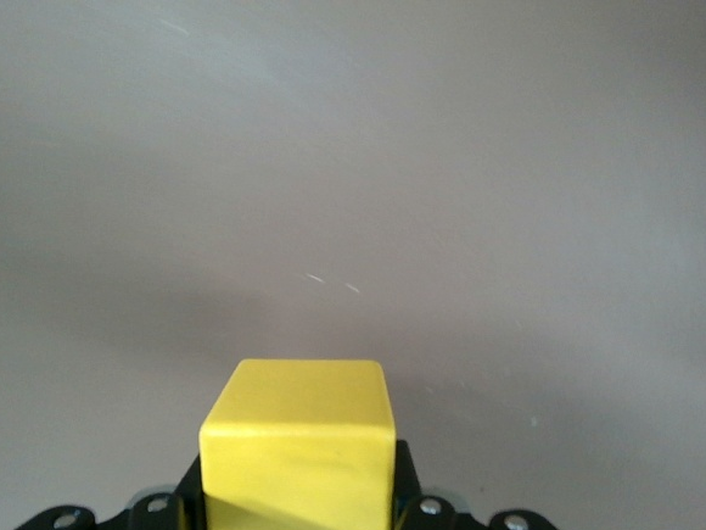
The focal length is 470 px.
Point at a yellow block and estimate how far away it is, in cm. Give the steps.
Pixel: (298, 431)
Endpoints: (202, 472), (392, 472)
Apparent size = 392 - 202 = 190 px
Real size ≈ 4.9 cm
Depth = focal length * real size / apparent size = 470 * 4.9 / 190 = 12.1 cm
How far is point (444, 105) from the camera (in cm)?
24.9
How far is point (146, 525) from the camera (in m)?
0.107
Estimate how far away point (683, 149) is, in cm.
24.6
